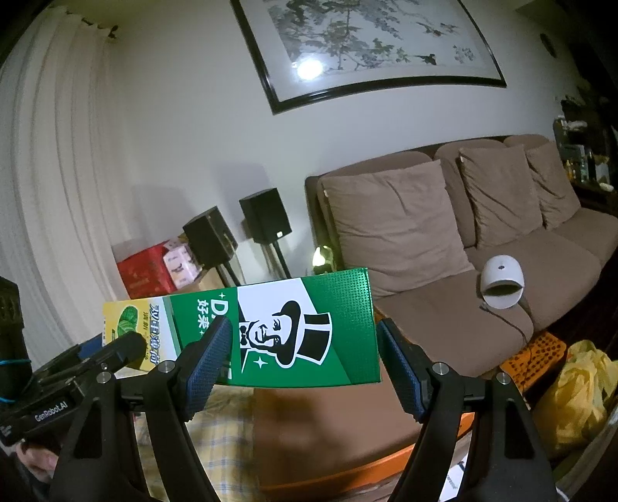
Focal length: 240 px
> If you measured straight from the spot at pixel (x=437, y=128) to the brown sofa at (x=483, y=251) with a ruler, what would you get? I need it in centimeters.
approx. 72.1 centimeters
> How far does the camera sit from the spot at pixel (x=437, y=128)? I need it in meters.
approx. 1.040 meters
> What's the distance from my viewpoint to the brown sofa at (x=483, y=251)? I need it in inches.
approx. 34.0 inches
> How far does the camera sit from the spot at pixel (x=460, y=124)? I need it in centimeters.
approx. 101.8 centimeters
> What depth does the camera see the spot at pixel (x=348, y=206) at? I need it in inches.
approx. 36.5 inches
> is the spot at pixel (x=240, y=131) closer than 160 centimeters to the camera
yep
